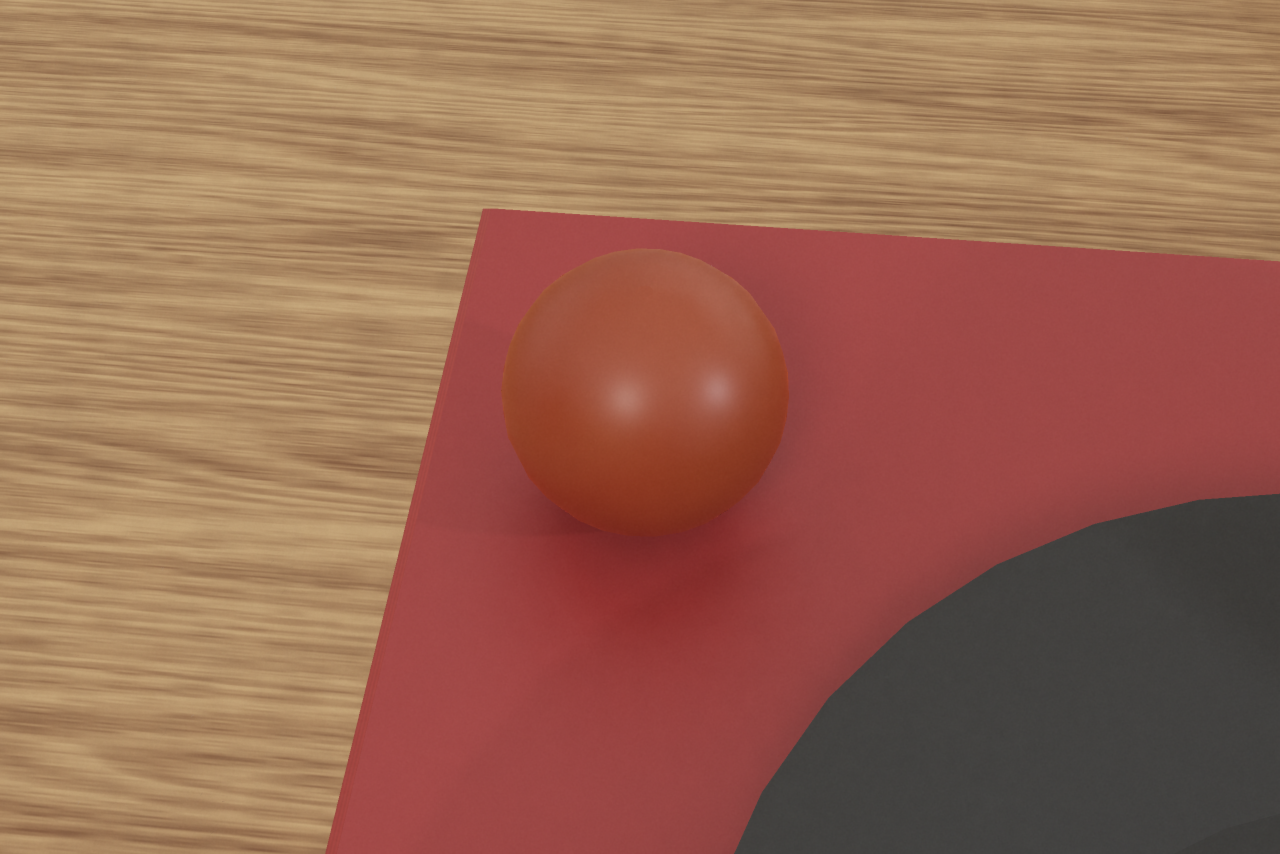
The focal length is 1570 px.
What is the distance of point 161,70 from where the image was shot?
58.81 inches

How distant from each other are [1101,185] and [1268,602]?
49.24 inches

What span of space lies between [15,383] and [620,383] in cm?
115.0

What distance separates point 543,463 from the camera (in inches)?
8.14

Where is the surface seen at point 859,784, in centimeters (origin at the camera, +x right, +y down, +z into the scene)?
(2.6, 4.2, 18.3)

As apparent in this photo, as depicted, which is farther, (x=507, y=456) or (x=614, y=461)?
(x=507, y=456)

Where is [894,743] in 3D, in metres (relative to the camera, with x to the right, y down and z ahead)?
(0.030, 0.038, 0.186)

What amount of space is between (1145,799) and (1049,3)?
148.6 cm

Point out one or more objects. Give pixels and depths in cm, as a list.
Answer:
- ball (645, 392): 19.8 cm

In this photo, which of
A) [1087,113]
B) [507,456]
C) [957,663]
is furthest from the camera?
[1087,113]

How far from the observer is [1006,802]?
7.39 inches

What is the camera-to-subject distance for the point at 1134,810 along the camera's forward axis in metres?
0.192

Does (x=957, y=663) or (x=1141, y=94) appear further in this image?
(x=1141, y=94)

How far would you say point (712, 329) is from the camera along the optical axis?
202 mm

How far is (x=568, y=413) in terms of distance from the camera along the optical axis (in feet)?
0.659

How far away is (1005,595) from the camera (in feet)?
0.647

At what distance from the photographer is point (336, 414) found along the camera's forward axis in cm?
121.6

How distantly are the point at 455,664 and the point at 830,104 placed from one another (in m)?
1.305
